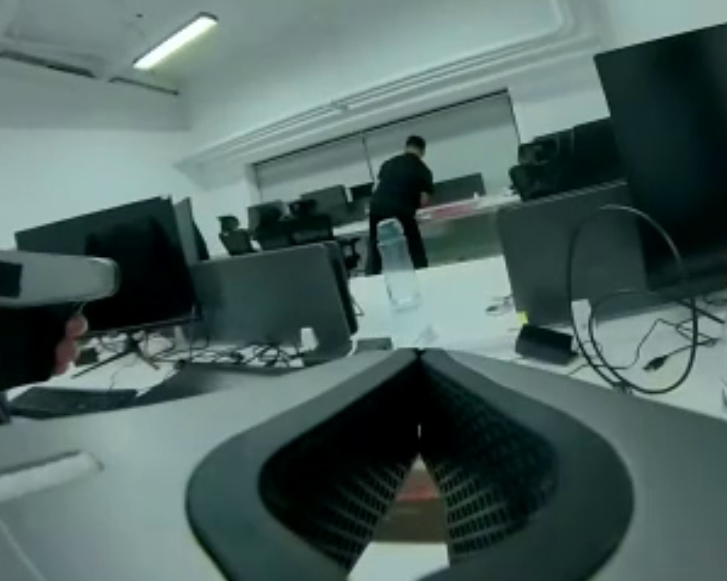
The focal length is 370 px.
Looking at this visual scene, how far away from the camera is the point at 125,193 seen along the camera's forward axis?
4.206 meters

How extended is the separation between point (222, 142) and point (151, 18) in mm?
1625

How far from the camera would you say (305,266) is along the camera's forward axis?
86.6 cm

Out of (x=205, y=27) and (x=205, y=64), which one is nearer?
(x=205, y=27)

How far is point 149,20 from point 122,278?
379.6 cm

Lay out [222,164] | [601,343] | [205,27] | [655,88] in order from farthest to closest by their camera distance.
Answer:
[222,164] > [205,27] > [601,343] > [655,88]

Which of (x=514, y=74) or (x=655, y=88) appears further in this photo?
(x=514, y=74)

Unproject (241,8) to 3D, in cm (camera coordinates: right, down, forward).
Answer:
(-144.5, -289.4, 311.6)

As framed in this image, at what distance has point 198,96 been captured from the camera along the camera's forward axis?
460.8cm

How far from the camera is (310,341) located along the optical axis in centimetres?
92.4

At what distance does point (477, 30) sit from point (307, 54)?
200.0cm

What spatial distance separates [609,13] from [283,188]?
168.81 inches

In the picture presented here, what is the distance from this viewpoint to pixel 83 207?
3.775 m

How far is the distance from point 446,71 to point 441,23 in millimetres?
631

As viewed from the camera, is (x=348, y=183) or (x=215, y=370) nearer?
(x=215, y=370)

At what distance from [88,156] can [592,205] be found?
5094mm

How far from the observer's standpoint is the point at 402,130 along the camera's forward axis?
149.61 inches

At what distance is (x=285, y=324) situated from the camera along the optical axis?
0.959 metres

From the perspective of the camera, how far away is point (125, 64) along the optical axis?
138.31 inches

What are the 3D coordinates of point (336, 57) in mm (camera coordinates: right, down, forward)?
(-368, -2508, 3469)

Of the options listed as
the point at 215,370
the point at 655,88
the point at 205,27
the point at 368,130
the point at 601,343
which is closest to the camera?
the point at 655,88

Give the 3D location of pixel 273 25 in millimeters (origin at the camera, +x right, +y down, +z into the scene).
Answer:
(-1195, -3037, 3574)

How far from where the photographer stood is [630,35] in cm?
171.9
